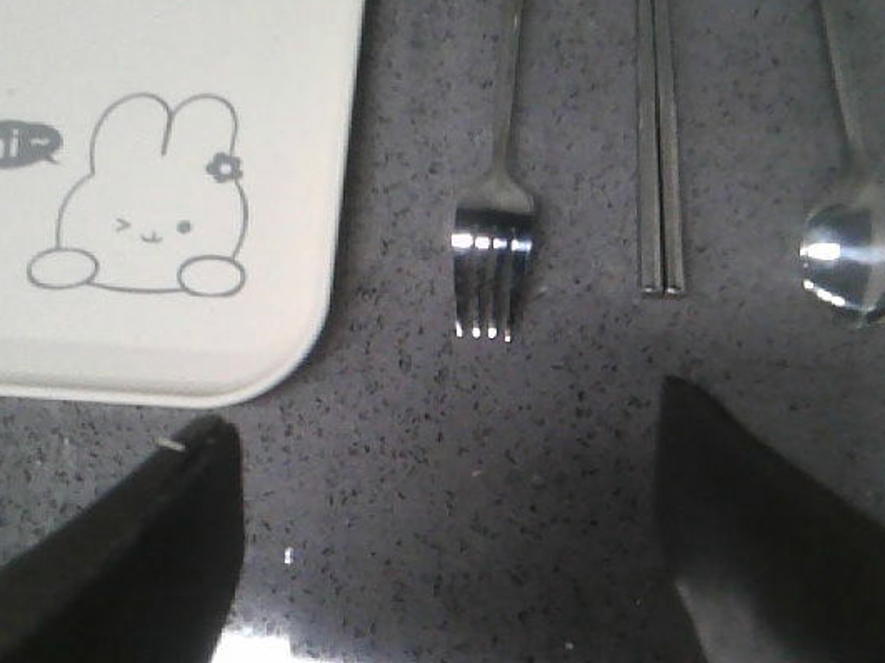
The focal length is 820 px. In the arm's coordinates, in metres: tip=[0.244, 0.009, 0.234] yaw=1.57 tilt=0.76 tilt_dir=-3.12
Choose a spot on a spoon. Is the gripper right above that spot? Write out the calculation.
Spoon: at (860, 249)
Where the gripper would land: (469, 530)
Error right in the picture ≈ 0.121 m
Error up in the picture ≈ 0.078 m
Picture right, in the arm's axes = (cos(yaw), sin(yaw)) = (cos(1.57), sin(1.57)) = (0.001, 1.000)
Picture up, in the arm's axes = (-sin(yaw), cos(yaw)) = (-1.000, 0.001)
Move = error right × picture right + error up × picture up = 0.121 × (0.001, 1.000) + 0.078 × (-1.000, 0.001) = (-0.078, 0.121) m
New position = tip + move = (0.244, 0.009) + (-0.078, 0.121) = (0.166, 0.130) m
Length of the move = √((-0.078)² + 0.121²) = 0.144 m
Lined up (within 0.02 m)? 0.144 ≥ 0.02, so no
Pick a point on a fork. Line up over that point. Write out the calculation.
Fork: at (499, 232)
Where the gripper would land: (469, 530)
Error right in the picture ≈ 0.012 m
Error up in the picture ≈ 0.086 m
Picture right, in the arm's axes = (cos(yaw), sin(yaw)) = (cos(1.57), sin(1.57)) = (0.001, 1.000)
Picture up, in the arm's axes = (-sin(yaw), cos(yaw)) = (-1.000, 0.001)
Move = error right × picture right + error up × picture up = 0.012 × (0.001, 1.000) + 0.086 × (-1.000, 0.001) = (-0.086, 0.012) m
New position = tip + move = (0.244, 0.009) + (-0.086, 0.012) = (0.158, 0.021) m
Length of the move = √((-0.086)² + 0.012²) = 0.087 m
Lined up before the move (within 0.02 m)? 0.087 ≥ 0.02, so no
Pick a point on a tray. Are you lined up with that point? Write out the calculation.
Tray: at (160, 64)
Where the gripper would land: (469, 530)
Error right in the picture ≈ -0.100 m
Error up in the picture ≈ 0.152 m
Picture right, in the arm's axes = (cos(yaw), sin(yaw)) = (cos(1.57), sin(1.57)) = (0.001, 1.000)
Picture up, in the arm's axes = (-sin(yaw), cos(yaw)) = (-1.000, 0.001)
Move = error right × picture right + error up × picture up = -0.100 × (0.001, 1.000) + 0.152 × (-1.000, 0.001) = (-0.152, -0.100) m
New position = tip + move = (0.244, 0.009) + (-0.152, -0.100) = (0.092, -0.091) m
Length of the move = √((-0.152)² + (-0.100)²) = 0.182 m
Lined up (within 0.02 m)? 0.182 ≥ 0.02, so no
